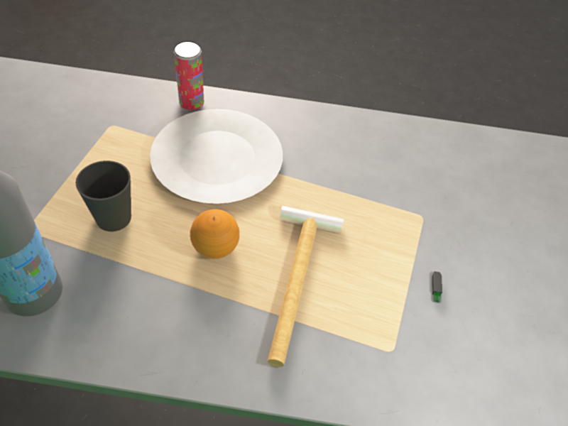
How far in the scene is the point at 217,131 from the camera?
3.706 feet

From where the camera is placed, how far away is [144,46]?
2.601 metres

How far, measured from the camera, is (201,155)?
1085mm

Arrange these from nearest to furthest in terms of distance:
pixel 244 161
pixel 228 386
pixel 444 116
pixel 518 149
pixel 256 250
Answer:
pixel 228 386 < pixel 256 250 < pixel 244 161 < pixel 518 149 < pixel 444 116

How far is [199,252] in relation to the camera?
91.2cm

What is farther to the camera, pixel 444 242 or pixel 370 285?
pixel 444 242

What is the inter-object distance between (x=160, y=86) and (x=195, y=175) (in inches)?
11.05

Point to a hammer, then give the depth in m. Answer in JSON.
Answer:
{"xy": [297, 275], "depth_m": 0.903}

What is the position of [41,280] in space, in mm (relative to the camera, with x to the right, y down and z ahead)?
(-353, 99, 814)

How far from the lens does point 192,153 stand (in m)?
1.086

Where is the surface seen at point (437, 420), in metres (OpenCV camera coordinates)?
(0.219, 0.296, 0.796)

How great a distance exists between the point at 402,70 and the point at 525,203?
1.679 meters

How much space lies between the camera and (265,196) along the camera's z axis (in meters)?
1.036

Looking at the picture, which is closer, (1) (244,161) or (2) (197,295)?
(2) (197,295)

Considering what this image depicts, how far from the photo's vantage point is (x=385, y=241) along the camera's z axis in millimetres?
988

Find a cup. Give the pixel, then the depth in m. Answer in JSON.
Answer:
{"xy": [106, 186], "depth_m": 0.964}

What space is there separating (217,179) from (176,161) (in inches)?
3.59

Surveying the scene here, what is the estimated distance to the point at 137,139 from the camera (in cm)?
110.7

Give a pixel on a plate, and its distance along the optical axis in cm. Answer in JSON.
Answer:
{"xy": [216, 156], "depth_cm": 108.6}

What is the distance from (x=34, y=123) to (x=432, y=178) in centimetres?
79.7

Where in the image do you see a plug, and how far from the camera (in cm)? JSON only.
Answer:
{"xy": [437, 287], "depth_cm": 92.1}
